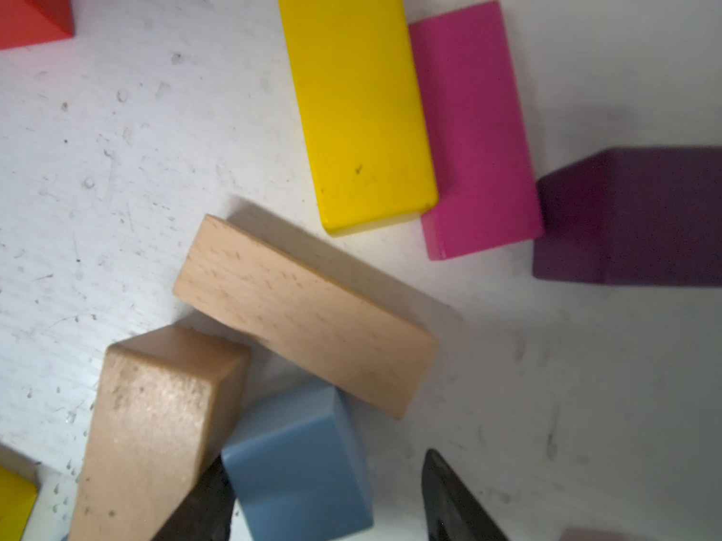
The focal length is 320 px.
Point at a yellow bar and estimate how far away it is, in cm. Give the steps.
Pixel: (349, 46)
Edges: (301, 117), (419, 95)
Span in the image = √((419 − 301)² + (117 − 95)²) = 120 px
Real span ≈ 2.8 cm
Depth = focal length × real span / span in the image = 320 × 2.8 / 120 = 7.5 cm
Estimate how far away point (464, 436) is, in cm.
10.6
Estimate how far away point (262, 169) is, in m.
0.105
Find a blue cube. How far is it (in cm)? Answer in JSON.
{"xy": [295, 459], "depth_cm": 7.8}
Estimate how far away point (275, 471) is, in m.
0.079
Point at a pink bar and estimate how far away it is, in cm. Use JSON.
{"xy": [486, 213], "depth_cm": 8.7}
